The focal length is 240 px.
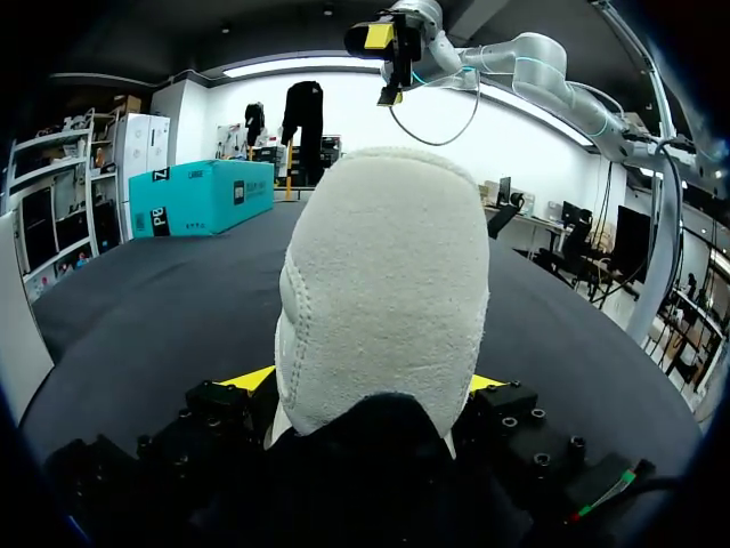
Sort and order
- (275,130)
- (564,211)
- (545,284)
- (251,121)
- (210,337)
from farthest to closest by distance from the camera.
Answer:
(564,211) → (275,130) → (251,121) → (545,284) → (210,337)

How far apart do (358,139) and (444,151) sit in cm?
118.6

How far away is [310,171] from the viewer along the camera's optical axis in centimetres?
242.8

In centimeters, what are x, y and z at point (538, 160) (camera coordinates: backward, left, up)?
(-282.9, -291.8, 198.1)

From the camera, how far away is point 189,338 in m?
0.150

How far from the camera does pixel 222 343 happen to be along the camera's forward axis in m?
0.154

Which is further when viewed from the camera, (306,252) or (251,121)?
(251,121)

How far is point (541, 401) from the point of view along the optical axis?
0.118 m

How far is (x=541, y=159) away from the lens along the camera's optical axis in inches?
110.96

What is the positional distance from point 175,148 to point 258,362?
369.1 centimetres

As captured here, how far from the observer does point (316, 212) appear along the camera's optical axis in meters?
0.067

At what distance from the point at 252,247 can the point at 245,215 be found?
0.256 m

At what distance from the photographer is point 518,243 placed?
3435mm

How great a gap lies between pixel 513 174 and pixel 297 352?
13.428 ft

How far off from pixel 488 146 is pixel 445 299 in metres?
3.846

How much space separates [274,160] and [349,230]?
3035 mm

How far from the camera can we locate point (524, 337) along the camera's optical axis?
7.42 inches

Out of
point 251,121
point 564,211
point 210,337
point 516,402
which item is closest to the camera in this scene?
point 516,402

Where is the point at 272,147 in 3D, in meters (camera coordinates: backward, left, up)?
(-2.434, 1.089, 1.585)

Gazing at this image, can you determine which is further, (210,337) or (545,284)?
(545,284)

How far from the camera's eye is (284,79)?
7.938 feet

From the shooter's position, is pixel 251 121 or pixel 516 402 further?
pixel 251 121

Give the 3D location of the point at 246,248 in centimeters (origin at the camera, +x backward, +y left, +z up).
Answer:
(-35.3, 18.6, 5.1)
